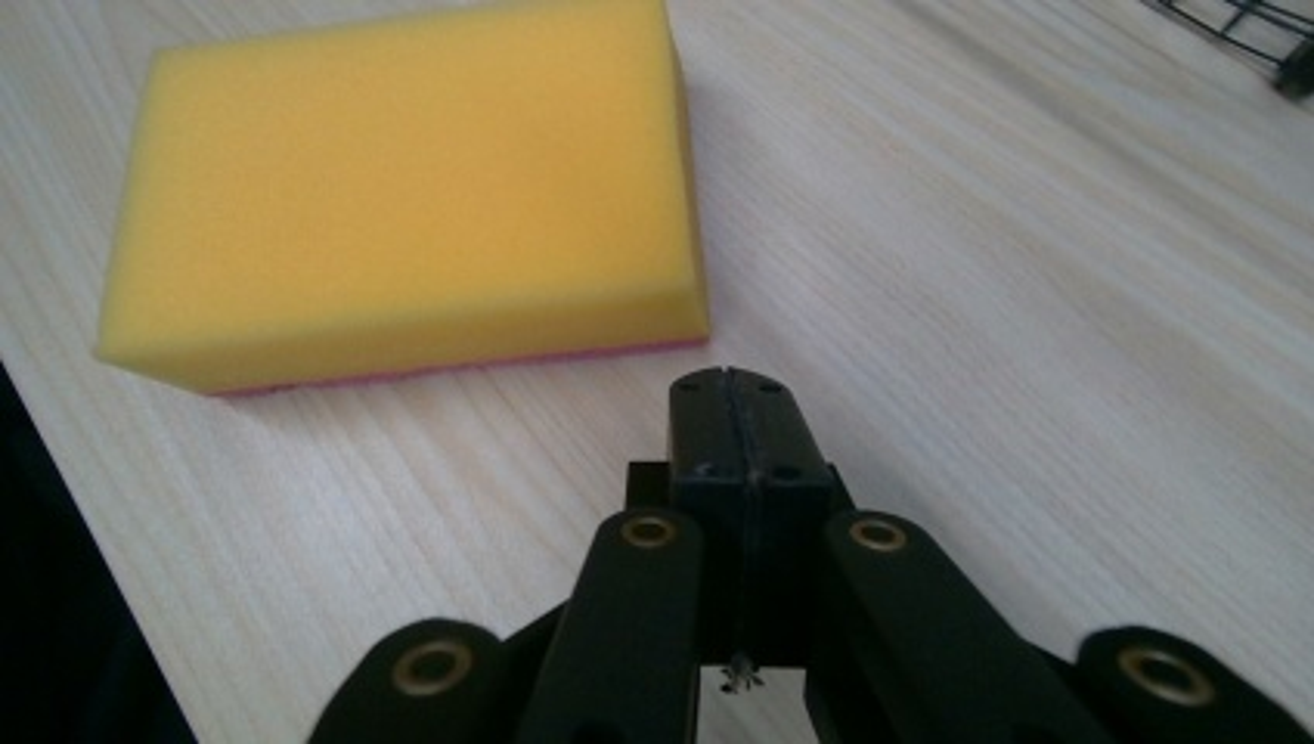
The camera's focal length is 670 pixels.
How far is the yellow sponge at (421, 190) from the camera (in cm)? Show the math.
Real size ≈ 10.9 cm
Edge pixels: (120, 224), (690, 161)
Size in the image = √((690 - 120)² + (224 - 161)²) = 573 px
Depth = focal length · real size / size in the image = 670 · 10.9 / 573 = 12.7 cm
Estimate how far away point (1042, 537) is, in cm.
12.2
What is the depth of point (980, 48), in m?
0.154
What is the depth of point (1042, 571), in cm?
12.0
